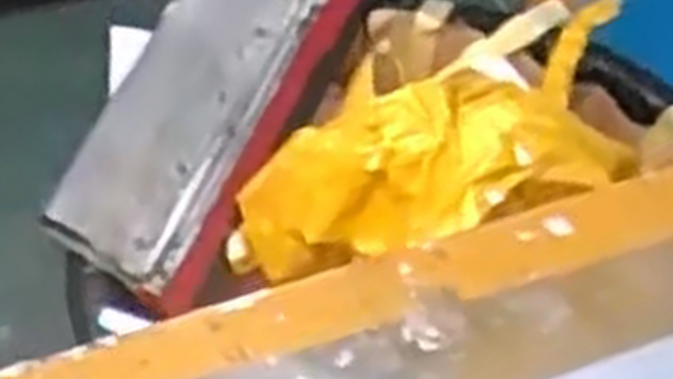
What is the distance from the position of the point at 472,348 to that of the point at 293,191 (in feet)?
1.384

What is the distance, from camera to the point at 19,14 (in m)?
2.062

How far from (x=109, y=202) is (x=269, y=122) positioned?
0.564ft

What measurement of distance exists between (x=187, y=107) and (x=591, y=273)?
46.7 centimetres

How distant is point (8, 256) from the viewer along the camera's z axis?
171.3cm

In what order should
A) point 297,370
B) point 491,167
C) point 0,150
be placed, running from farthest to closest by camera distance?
point 0,150 > point 491,167 > point 297,370

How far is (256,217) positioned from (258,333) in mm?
437

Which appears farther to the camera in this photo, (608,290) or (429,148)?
(429,148)

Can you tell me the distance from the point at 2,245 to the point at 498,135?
0.944 metres

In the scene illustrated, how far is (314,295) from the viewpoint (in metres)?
0.591

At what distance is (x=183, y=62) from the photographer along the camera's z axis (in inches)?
40.87

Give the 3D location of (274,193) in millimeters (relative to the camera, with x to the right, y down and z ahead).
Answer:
(-42, 3, 1003)

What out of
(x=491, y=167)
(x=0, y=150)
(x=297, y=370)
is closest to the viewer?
(x=297, y=370)

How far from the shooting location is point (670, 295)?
62.1 centimetres

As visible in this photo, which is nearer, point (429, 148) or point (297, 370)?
point (297, 370)

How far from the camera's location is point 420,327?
0.592 meters

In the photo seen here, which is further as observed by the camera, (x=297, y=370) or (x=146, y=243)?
(x=146, y=243)

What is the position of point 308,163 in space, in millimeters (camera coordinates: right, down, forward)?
(-19, -17, 983)

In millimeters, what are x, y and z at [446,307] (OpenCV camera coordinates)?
(44, 48, 602)

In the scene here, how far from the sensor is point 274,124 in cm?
110.9

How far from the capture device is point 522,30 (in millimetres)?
1182

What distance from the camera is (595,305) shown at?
0.615m

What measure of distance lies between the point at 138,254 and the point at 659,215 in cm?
44.2
